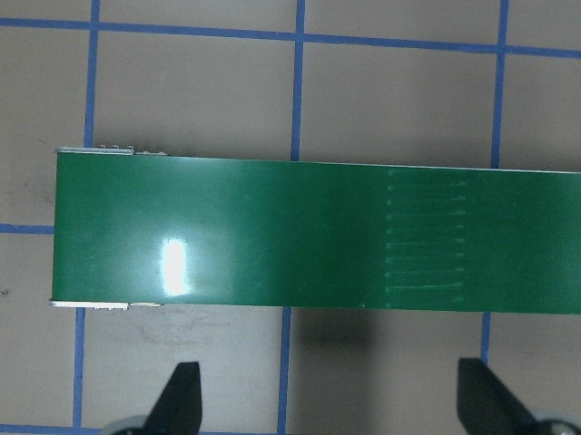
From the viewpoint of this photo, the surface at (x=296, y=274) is 42.9 cm away.
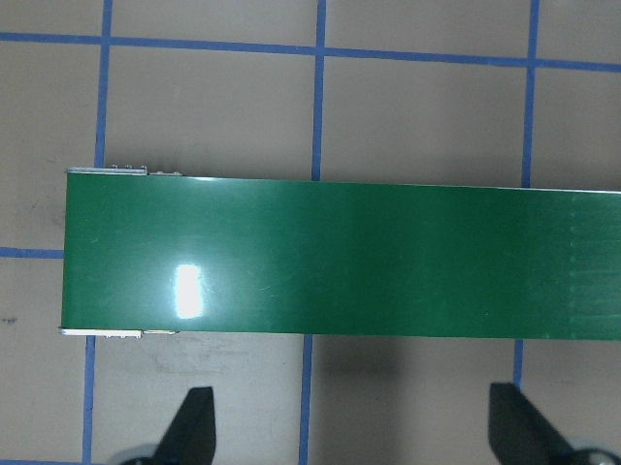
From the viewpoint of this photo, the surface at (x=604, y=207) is 44.8 cm away.
